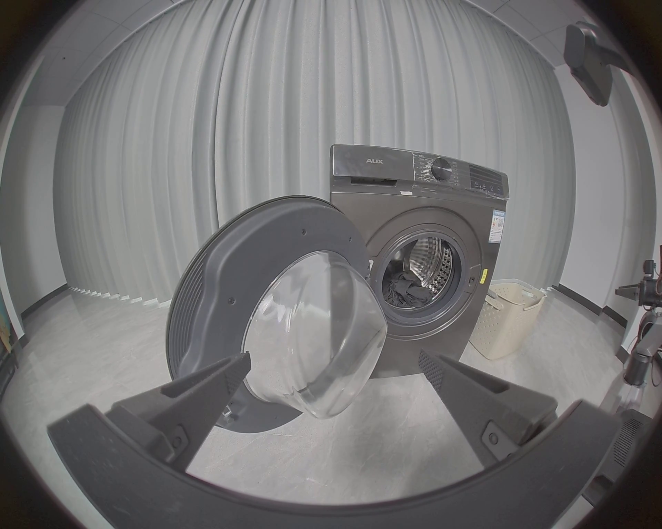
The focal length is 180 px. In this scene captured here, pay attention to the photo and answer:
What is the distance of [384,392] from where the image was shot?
24.03 inches

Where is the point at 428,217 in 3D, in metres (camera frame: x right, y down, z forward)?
(0.276, -0.132, 0.459)

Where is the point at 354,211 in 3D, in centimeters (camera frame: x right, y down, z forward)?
(6.4, -13.7, 45.2)

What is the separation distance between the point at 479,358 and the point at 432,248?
67.1 centimetres

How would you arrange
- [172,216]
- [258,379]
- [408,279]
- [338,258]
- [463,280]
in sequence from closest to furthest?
[258,379] → [338,258] → [463,280] → [408,279] → [172,216]

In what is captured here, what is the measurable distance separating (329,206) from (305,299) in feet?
0.507

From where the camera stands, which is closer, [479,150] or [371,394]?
[371,394]

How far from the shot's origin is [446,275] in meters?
0.593

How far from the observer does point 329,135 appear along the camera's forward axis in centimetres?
82.6

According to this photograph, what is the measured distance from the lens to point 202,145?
772 mm

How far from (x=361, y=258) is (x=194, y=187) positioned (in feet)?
3.474

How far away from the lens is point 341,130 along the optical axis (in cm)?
82.2

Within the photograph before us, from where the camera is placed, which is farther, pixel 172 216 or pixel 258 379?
pixel 172 216

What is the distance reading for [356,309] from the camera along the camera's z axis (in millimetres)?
299

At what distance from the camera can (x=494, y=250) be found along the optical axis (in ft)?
1.572

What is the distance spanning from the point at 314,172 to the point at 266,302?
0.867m

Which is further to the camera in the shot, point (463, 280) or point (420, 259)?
point (420, 259)

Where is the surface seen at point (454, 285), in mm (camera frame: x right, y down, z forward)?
(437, 75, 550)

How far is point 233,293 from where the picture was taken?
0.175 metres

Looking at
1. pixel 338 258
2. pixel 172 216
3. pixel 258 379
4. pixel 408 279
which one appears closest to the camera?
pixel 258 379

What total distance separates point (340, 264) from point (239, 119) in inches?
41.55

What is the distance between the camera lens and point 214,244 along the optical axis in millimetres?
173

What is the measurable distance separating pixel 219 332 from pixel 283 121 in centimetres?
102.2
